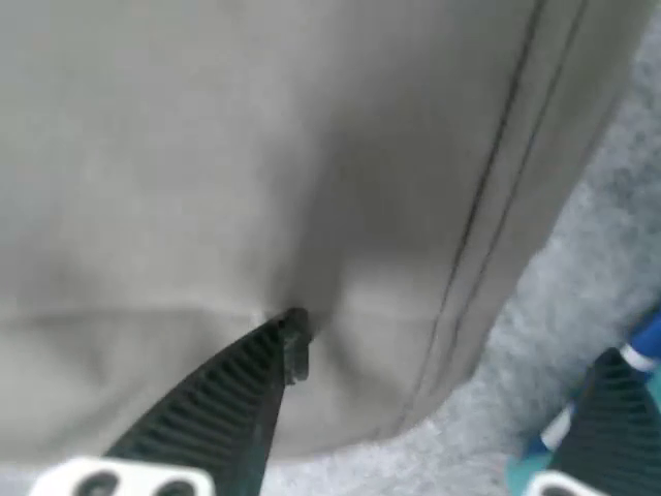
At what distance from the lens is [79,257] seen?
0.132m

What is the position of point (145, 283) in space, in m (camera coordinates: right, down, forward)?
(-0.057, 0.010, 0.136)

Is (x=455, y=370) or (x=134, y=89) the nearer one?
(x=134, y=89)

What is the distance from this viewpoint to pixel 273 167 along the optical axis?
0.116 m

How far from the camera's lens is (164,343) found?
0.476 ft

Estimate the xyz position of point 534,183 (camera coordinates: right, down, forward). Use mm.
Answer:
(48, -16, 115)

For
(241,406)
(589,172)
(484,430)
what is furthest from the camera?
(484,430)

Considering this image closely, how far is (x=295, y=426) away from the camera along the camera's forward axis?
162 millimetres

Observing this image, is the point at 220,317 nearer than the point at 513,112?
No

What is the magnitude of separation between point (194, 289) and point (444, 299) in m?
0.073

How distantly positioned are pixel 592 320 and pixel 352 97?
104 millimetres

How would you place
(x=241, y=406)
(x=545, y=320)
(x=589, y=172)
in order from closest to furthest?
(x=241, y=406), (x=589, y=172), (x=545, y=320)

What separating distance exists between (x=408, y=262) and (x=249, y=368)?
51mm

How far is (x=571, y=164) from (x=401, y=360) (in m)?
0.073

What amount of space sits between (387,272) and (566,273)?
0.178 feet

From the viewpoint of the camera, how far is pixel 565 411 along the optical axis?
0.168 m

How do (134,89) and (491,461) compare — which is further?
(491,461)

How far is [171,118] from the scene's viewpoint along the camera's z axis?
0.111 meters

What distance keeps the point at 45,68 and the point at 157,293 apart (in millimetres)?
64

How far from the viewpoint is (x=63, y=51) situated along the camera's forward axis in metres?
0.104

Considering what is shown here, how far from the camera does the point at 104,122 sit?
112 mm

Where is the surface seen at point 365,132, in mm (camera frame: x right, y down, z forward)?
(6, -28, 110)

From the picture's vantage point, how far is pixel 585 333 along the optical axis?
0.493ft
